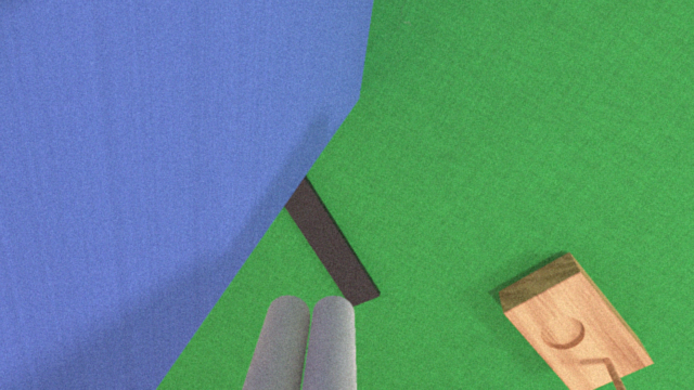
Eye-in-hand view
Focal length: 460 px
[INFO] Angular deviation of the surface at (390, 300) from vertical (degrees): 90
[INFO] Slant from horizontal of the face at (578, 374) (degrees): 0
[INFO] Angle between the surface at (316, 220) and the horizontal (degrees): 0
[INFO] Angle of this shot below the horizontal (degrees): 65
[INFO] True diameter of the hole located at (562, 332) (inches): 1
